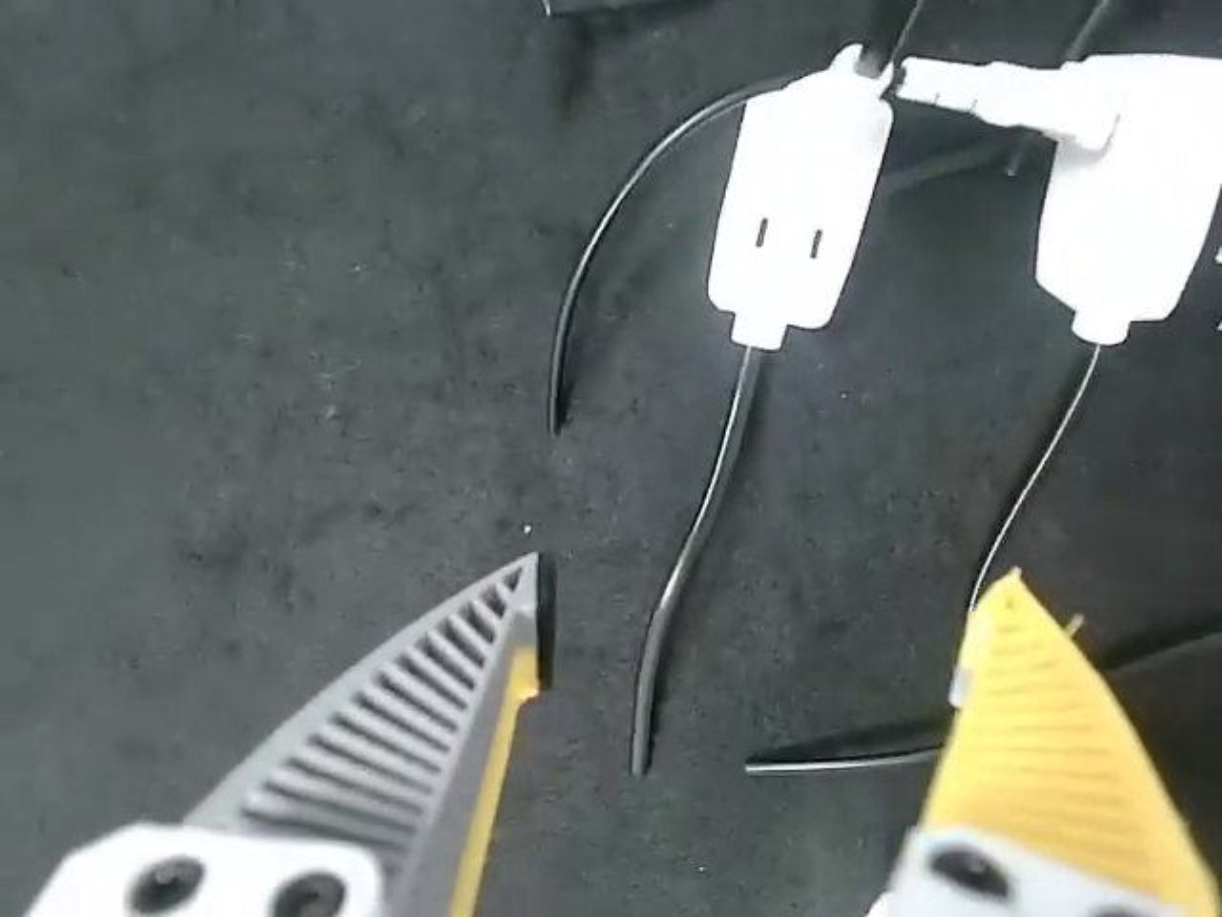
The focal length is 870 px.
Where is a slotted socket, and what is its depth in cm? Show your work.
Position in the image: (793, 191)
Edge pixels: (760, 348), (832, 60)
Size in the image = sqrt((832 - 760)**2 + (348 - 60)**2) = 297 px
True size ~ 6.3 cm
Distance from the camera = focal length * true size / size in the image = 870 * 6.3 / 297 = 18.5 cm
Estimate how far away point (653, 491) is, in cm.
23.1
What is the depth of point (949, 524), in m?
0.224
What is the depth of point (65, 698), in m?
0.273
